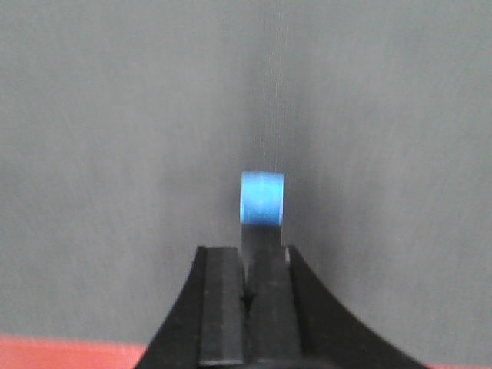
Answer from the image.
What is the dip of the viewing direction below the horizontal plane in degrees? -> Approximately 79°.
